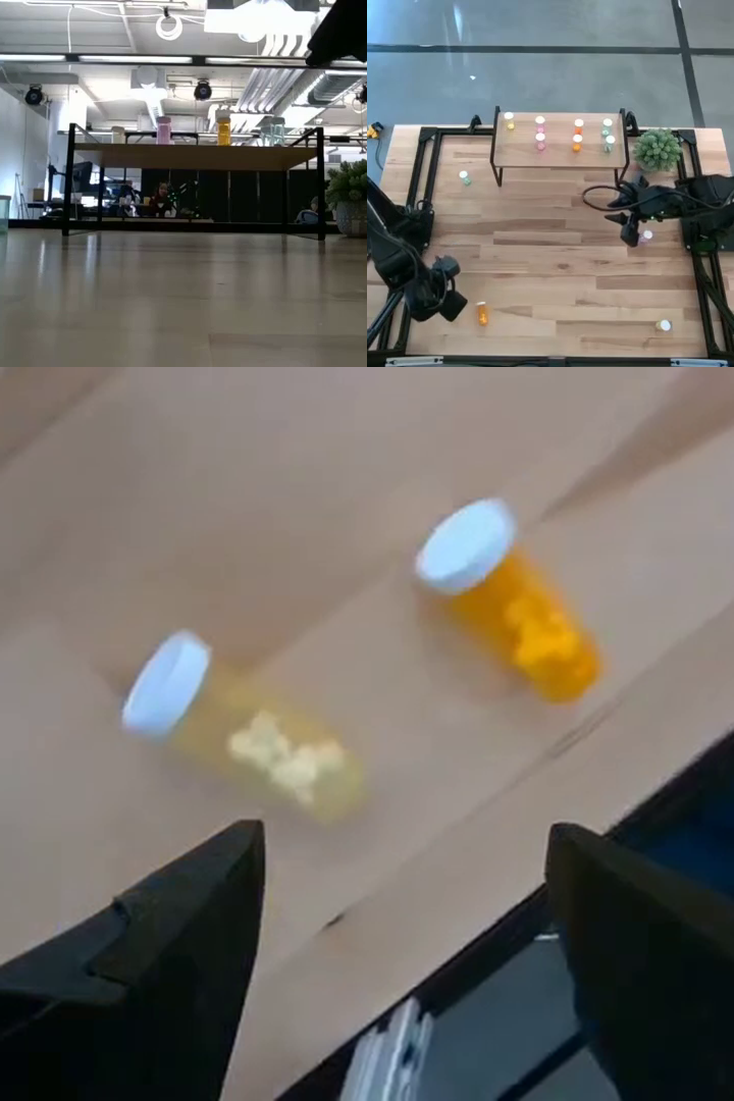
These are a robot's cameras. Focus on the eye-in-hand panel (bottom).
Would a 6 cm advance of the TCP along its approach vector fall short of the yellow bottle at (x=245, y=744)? Yes
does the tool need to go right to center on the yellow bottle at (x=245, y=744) No
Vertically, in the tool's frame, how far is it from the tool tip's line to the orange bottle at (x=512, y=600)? Up by 2.8 cm
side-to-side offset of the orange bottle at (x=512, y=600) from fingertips Right by 3.3 cm
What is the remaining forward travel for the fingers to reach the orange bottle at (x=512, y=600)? 9.5 cm
